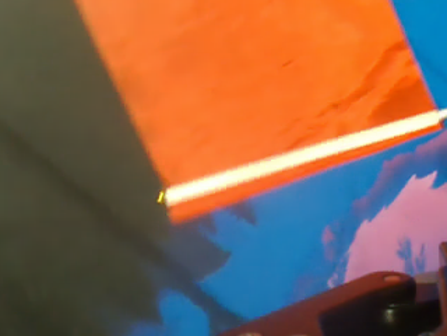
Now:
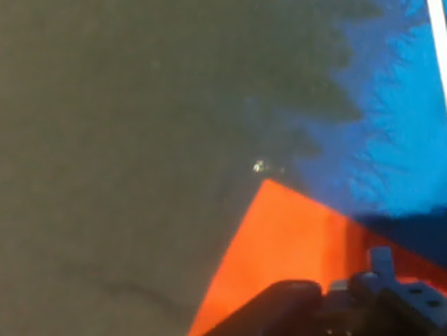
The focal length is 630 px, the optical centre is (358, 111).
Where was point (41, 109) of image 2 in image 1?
out of view
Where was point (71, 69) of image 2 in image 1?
out of view
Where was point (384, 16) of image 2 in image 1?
out of view
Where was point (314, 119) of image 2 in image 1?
out of view
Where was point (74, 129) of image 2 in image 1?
out of view
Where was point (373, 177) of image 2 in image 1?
out of view
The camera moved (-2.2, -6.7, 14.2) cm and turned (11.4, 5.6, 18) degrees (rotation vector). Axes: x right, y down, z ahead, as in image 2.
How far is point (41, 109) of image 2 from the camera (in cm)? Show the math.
Match in image 1: out of view, so can't triangulate
Depth by eye ≈ 27.9 cm
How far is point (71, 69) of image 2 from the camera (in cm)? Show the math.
Match in image 1: out of view, so can't triangulate
Depth by eye ≈ 28.0 cm
